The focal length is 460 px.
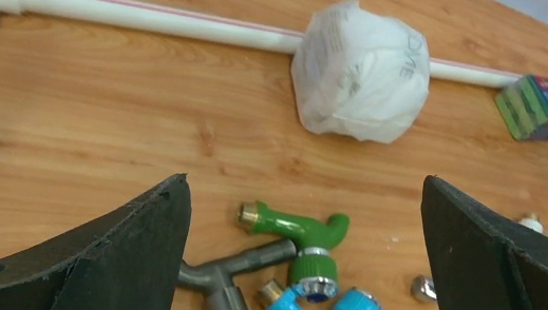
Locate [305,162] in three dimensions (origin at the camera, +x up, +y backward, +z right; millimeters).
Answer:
(-7, -454, 32)

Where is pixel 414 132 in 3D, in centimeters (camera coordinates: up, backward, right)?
(2.8, -54.2, 17.1)

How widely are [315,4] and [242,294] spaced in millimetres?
385

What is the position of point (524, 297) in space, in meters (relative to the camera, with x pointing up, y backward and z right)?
(-0.025, -0.078, 0.044)

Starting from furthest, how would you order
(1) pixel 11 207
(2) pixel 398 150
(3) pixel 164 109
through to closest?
1. (2) pixel 398 150
2. (3) pixel 164 109
3. (1) pixel 11 207

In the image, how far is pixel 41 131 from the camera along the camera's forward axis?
36.5 centimetres

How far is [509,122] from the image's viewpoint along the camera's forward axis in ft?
2.053

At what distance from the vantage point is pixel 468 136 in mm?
583

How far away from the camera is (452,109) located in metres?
0.597

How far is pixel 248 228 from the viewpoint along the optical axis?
38.2 cm

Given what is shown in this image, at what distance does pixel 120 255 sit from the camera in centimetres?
9.7

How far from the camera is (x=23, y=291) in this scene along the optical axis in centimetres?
6.5

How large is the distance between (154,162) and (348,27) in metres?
0.206

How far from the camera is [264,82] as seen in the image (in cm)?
48.1

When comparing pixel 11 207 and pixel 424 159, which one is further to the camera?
pixel 424 159

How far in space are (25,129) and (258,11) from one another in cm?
28.2

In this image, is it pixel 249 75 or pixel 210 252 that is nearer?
pixel 210 252

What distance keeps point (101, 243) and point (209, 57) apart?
1.291 ft

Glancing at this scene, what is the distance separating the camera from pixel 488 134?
1.984ft

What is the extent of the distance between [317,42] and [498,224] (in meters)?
0.361

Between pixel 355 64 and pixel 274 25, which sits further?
pixel 274 25

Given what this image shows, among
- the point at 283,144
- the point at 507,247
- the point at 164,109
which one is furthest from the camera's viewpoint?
the point at 283,144

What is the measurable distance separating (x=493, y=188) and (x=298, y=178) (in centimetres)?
27.7
